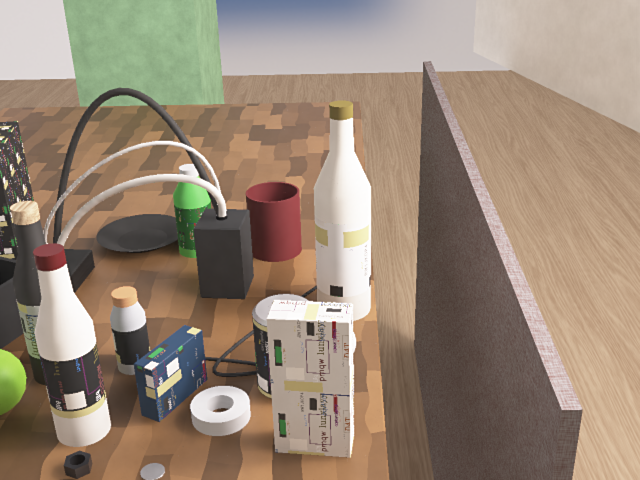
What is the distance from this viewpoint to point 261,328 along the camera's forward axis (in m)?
0.900

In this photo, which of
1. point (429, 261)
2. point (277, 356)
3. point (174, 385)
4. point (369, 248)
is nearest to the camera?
point (277, 356)

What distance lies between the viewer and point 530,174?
365.8cm

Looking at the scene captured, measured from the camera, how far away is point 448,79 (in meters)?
5.218

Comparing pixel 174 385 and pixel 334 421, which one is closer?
pixel 334 421

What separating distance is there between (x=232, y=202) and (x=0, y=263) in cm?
47.9

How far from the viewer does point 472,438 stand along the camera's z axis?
130.2cm

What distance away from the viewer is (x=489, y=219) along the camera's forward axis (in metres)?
1.150

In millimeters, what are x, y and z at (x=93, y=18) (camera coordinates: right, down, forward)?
(-703, -688, 2440)

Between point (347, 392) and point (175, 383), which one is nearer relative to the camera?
point (347, 392)

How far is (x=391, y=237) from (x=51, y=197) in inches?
69.37

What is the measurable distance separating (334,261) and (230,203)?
0.475 meters

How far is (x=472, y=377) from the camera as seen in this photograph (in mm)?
1294

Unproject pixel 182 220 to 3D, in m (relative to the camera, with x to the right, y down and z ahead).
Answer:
(-0.220, -0.031, 1.257)

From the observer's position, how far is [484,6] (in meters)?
5.645

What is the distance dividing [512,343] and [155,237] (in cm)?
65.2

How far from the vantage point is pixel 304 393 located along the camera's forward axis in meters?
0.818

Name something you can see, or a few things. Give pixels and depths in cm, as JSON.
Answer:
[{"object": "bottle", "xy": [188, 210], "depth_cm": 124.5}]
